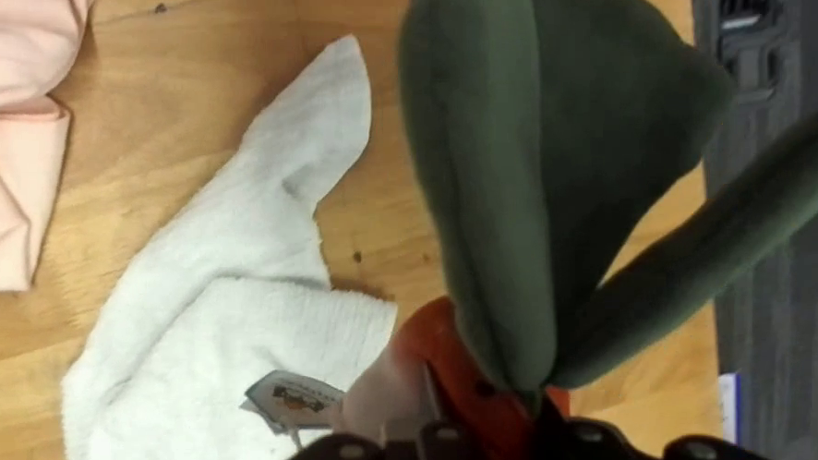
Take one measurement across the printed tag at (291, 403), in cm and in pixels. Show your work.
Actual size ≈ 3.2 cm
Opposite edges: (282, 430), (301, 375)
Size in the image = sqrt((301 - 282)^2 + (430 - 375)^2) = 58 px
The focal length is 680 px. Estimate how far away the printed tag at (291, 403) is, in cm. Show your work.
Depth = focal length * actual size / size in the image = 680 * 3.2 / 58 = 37.5 cm
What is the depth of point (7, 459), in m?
0.394
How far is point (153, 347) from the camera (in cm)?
36.9
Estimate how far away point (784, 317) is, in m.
1.597
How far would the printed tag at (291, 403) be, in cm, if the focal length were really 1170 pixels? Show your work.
Depth = focal length * actual size / size in the image = 1170 * 3.2 / 58 = 64.6 cm
